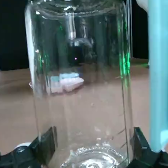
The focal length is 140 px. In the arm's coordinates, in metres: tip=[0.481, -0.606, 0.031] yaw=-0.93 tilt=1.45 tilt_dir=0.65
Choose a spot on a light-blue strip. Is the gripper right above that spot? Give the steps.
Light-blue strip: pixel (162, 67)
Where the gripper would land: (96, 155)
Gap right in the image: about 0.055 m
Gap up in the image: about -0.048 m (measured parallel to the ground, though from here the point appears above the landing spot)
Image right, in the arm's axes = (cos(yaw), sin(yaw)) = (cos(-0.93), sin(-0.93)) = (0.598, -0.802)
Image up, in the arm's axes = (-sin(yaw), cos(yaw)) = (0.802, 0.598)
Move = gap right * image right + gap up * image up = 0.055 * (0.598, -0.802) + (-0.048) * (0.802, 0.598) = (-0.006, -0.073) m
Goal = tip + move = (0.481, -0.606) + (-0.006, -0.073) = (0.475, -0.679) m
Distance to move = sqrt((-0.006)^2 + (-0.073)^2) = 0.073 m
Lined up (within 0.02 m)? 0.073 >= 0.02, so no
